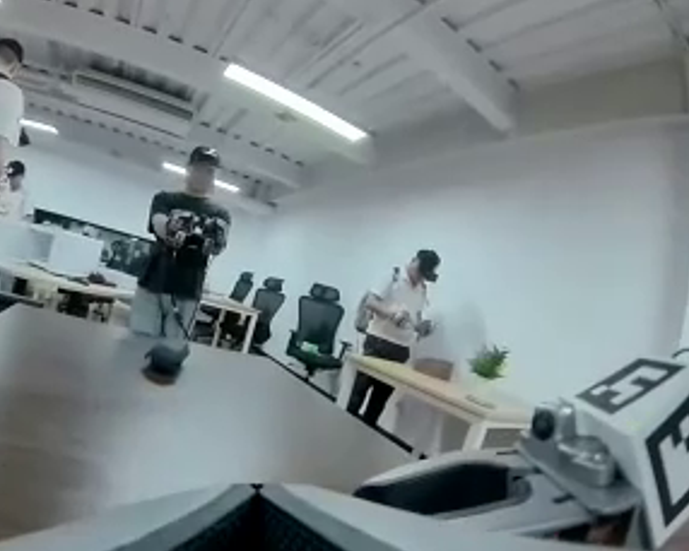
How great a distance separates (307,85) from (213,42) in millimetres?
935

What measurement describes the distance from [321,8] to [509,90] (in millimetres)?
1498

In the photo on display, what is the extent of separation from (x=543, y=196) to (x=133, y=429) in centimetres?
281.4

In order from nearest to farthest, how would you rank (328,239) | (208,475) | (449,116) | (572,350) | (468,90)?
(208,475) < (572,350) < (468,90) < (449,116) < (328,239)

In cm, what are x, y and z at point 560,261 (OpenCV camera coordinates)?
(142.1, -10.8, 235.1)

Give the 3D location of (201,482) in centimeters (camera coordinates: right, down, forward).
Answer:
(-14.2, 21.8, 32.4)

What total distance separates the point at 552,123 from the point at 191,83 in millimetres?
2918

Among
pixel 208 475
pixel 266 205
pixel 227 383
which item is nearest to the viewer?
pixel 208 475

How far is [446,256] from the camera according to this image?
3072 millimetres

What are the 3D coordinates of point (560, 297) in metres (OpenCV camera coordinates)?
(1.397, 0.121, 2.301)

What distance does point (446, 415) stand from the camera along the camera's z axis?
277.5cm

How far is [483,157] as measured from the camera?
9.701ft

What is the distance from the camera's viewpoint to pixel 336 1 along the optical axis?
1.85 metres

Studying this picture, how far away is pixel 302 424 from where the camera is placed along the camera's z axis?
0.64 meters

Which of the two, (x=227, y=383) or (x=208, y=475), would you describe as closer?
(x=208, y=475)

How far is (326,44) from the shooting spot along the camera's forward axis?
2668 mm

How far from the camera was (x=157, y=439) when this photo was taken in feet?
1.24

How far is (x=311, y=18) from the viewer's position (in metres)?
2.40

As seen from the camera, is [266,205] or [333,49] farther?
[266,205]

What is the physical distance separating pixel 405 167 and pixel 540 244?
1.60 metres

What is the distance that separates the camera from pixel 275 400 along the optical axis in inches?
28.85

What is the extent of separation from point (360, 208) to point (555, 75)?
224.5cm

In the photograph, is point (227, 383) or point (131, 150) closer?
point (227, 383)
